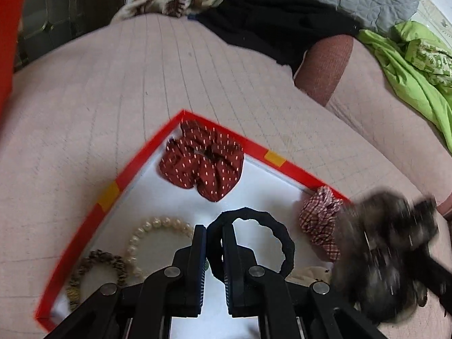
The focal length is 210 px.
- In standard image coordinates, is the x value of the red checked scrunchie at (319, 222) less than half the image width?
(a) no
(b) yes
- a
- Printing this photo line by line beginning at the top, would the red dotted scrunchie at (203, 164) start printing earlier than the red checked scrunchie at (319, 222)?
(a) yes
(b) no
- a
